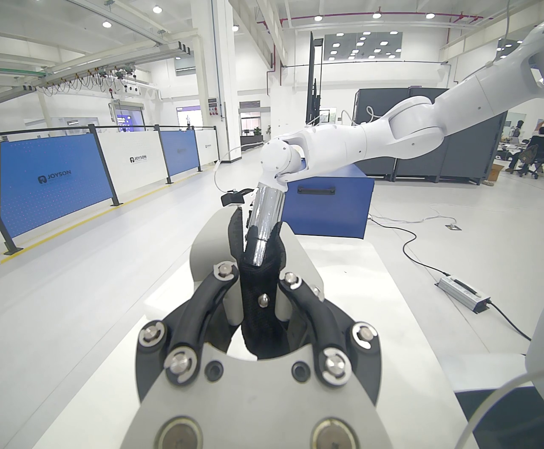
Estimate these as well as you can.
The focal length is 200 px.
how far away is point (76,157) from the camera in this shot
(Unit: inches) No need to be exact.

around 100 in

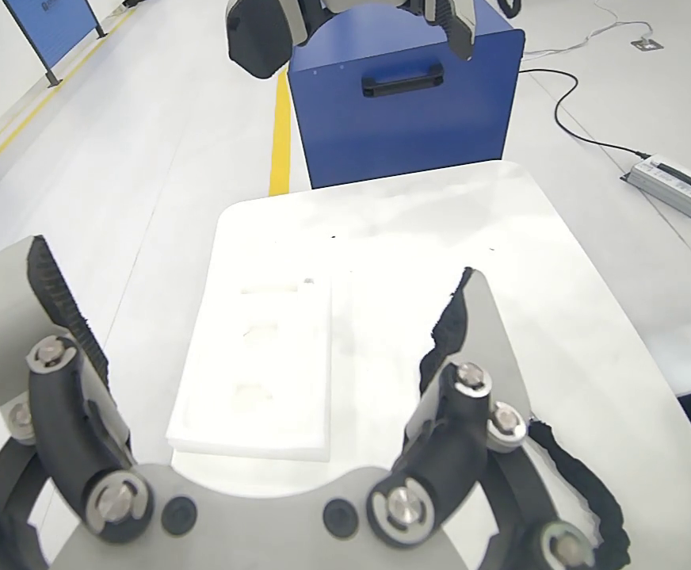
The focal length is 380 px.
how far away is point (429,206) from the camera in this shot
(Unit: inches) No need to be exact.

around 28 in

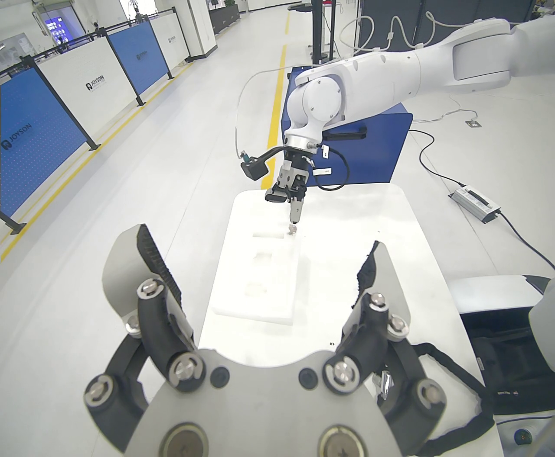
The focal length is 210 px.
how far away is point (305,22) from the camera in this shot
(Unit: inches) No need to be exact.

around 215 in

